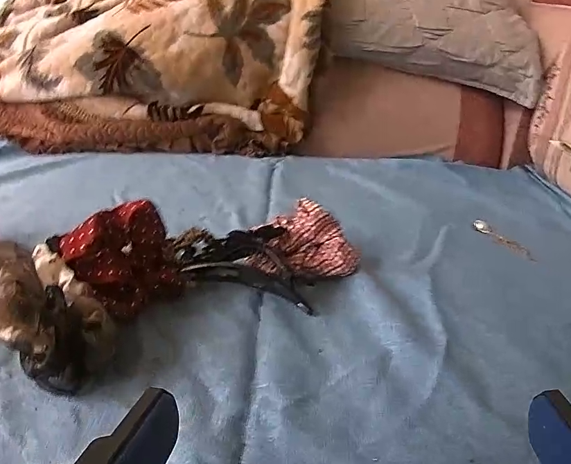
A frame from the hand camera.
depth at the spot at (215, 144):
63 cm.
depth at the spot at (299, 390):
24 cm.
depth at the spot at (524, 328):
30 cm.
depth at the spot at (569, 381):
24 cm.
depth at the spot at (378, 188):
54 cm.
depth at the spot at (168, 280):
31 cm.
